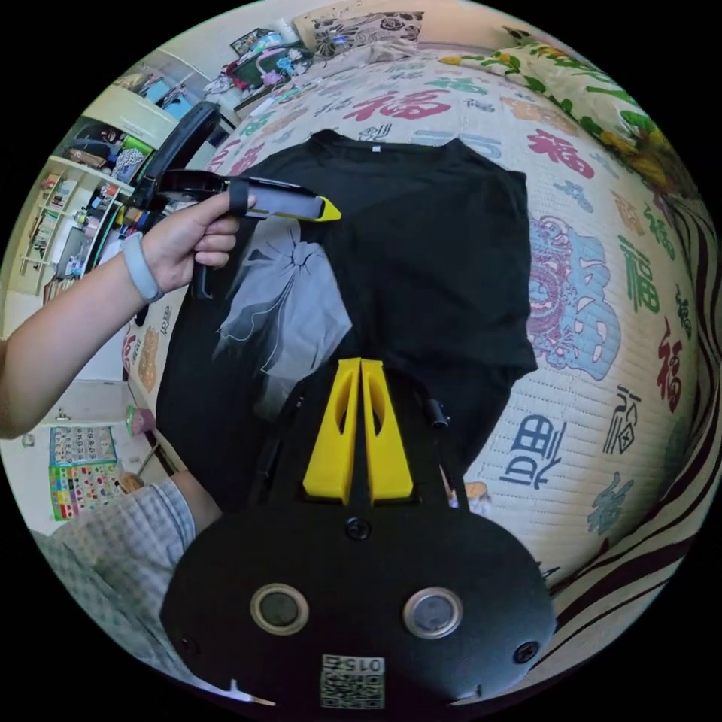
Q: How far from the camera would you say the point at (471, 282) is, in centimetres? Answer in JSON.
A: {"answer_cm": 14.4}
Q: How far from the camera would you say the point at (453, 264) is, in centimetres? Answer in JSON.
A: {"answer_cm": 14.9}
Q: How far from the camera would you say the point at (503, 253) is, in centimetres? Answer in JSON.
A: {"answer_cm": 13.6}
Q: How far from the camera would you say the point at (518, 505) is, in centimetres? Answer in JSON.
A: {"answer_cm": 12.4}
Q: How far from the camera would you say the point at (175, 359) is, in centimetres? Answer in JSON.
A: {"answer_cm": 28.1}
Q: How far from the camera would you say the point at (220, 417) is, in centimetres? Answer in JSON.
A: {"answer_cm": 23.3}
